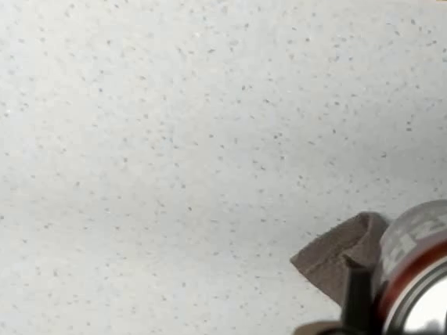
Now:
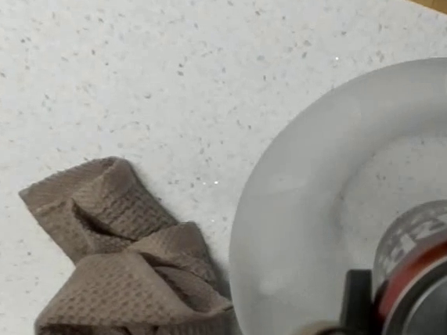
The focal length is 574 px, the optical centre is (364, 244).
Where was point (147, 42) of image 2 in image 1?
[377, 111]
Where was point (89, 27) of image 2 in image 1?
[328, 111]
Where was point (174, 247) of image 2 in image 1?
hidden
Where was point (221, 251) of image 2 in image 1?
out of view
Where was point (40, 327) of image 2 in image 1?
out of view
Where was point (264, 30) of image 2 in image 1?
out of view
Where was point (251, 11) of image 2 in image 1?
out of view
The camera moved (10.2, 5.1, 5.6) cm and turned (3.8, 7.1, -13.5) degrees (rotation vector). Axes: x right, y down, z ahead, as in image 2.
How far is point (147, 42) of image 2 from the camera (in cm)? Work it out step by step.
Match in image 1: (377, 111)
Lens distortion: small
With the camera's turn undone = (377, 111) rotated by (-3.8, -7.1, 13.5) degrees = (333, 148)
Parallax in x = 333 - 147 = 186 px
Pixels from centre = 333 - 364 = -31 px
Depth = (focal length * move right - pixels from centre * move ahead) / parallax = (574 * 10.2 - (-31) * 5.6) / 186 = (5854.8 - (-173.6)) / 186 = 6028.4 / 186 = 32.4 cm
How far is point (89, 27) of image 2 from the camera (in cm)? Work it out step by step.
Match in image 1: (328, 111)
Lens distortion: small
With the camera's turn undone = (328, 111) rotated by (-3.8, -7.1, 13.5) degrees = (285, 136)
Parallax in x = 285 - 89 = 196 px
Pixels from centre = 285 - 364 = -79 px
Depth = (focal length * move right - pixels from centre * move ahead) / parallax = (574 * 10.2 - (-79) * 5.6) / 196 = (5854.8 - (-442.4)) / 196 = 6297.2 / 196 = 32.1 cm
